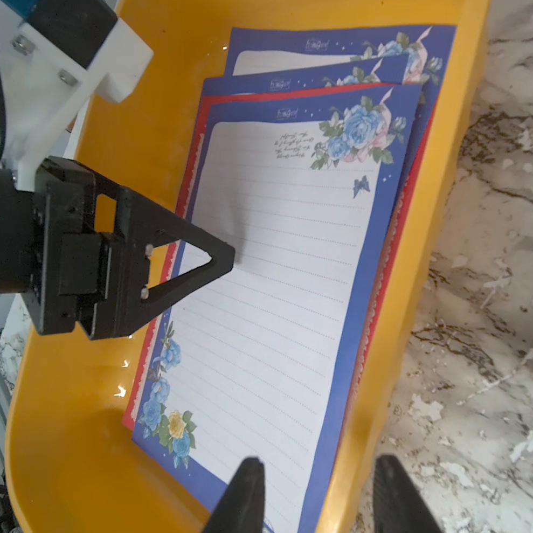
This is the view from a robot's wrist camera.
Q: in the gripper's own frame, how should the end effector translate to align with the yellow plastic tray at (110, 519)?

Left: 13.1 cm; down: 15.0 cm.

How far forward, along the gripper's axis, is the stationery paper at (247, 364) from the tips of the jaws?

Approx. 11.3 cm.

Is the stationery paper at (247, 364) located on the left relative to the gripper in this image? Reply YES or NO.

YES.

Along the approach direction, how far is the yellow plastic tray past the fingertips?

Approx. 8.0 cm.

